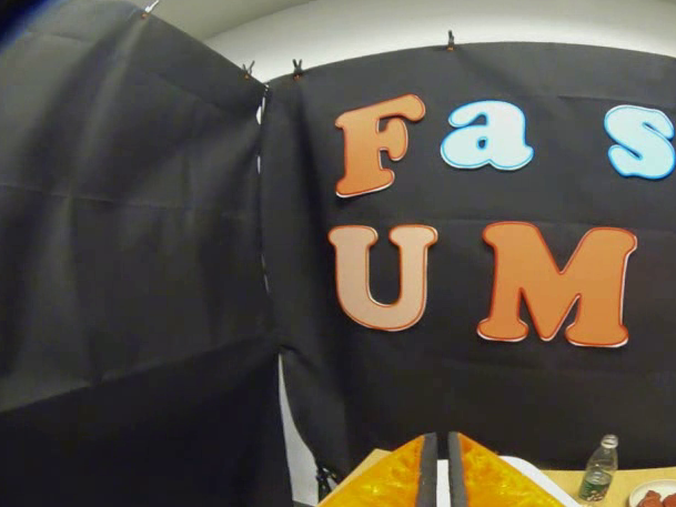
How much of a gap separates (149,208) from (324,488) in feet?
3.968

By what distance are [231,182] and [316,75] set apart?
525 millimetres

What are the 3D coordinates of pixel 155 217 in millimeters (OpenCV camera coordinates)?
(-448, -107, 780)

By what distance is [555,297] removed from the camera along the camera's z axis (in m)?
0.675

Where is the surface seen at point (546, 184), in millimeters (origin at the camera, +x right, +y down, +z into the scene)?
(473, -199, 713)

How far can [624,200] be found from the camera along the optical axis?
0.606 metres

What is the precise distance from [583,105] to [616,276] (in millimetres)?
506

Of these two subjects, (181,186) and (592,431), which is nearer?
(592,431)

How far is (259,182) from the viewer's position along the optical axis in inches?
46.31

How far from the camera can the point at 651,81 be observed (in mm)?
563

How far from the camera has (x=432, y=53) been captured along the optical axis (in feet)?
3.000

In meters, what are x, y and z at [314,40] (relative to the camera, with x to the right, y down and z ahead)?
(-0.162, -0.954, 1.177)

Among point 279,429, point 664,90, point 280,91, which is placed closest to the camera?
point 664,90

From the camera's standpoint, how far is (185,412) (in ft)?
2.379

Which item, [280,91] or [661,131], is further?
[280,91]

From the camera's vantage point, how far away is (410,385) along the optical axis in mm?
878

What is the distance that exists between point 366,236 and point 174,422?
0.736m

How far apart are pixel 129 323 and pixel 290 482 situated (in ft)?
2.970

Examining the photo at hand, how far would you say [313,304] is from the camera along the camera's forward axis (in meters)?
1.102

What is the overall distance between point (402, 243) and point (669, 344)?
0.735m

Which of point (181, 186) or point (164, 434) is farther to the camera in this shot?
point (181, 186)

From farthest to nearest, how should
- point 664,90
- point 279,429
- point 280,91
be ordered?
point 280,91 > point 279,429 > point 664,90

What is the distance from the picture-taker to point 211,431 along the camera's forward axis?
79.7 centimetres
